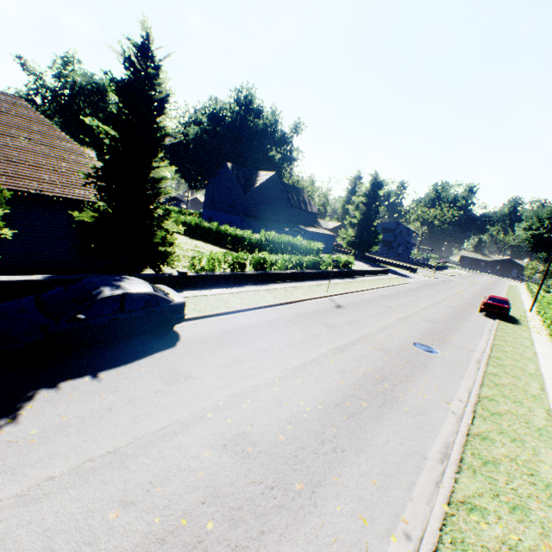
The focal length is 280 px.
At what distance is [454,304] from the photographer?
24984 millimetres

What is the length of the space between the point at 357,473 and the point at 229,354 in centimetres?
473

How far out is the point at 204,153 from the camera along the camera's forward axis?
52438 mm

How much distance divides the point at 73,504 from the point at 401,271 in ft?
158

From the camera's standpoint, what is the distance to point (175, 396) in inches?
253

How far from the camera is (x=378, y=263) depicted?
51188mm

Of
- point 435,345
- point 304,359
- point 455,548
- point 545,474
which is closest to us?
point 455,548

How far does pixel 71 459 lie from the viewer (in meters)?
4.51

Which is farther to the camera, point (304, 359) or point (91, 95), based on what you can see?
point (91, 95)

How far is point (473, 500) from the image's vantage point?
514 centimetres

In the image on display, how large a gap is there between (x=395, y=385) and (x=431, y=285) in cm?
3128

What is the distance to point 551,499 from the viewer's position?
5.51 m

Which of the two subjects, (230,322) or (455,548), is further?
(230,322)

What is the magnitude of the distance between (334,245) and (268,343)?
203 feet

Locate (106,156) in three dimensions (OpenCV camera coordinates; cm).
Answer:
(-717, -505, 1167)

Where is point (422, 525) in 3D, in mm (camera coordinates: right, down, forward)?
(2439, 4167, 4605)

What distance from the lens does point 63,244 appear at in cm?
1326

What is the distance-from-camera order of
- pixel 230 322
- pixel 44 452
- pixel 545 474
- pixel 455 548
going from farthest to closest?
1. pixel 230 322
2. pixel 545 474
3. pixel 44 452
4. pixel 455 548

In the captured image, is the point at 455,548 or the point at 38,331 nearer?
the point at 455,548

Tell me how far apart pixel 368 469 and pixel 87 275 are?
1136 centimetres

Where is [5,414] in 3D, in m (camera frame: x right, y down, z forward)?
(-4.98, 2.55, 5.08)

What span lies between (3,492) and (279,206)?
46.1m

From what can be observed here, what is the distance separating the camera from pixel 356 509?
4.65 metres
